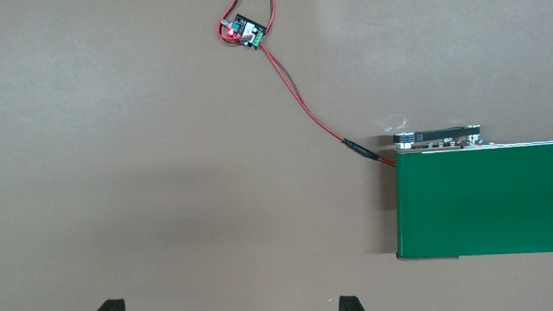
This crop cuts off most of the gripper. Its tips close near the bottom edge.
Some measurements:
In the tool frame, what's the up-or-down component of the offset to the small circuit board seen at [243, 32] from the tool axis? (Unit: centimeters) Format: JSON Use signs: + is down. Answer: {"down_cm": -22.9}
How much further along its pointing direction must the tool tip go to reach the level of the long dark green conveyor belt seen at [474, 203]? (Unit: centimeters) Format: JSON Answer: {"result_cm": 31.6}
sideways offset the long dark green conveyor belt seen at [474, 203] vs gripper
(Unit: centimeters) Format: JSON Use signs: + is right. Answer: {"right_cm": 29.9}
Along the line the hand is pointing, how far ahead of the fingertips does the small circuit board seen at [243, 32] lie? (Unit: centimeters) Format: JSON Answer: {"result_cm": 38.1}
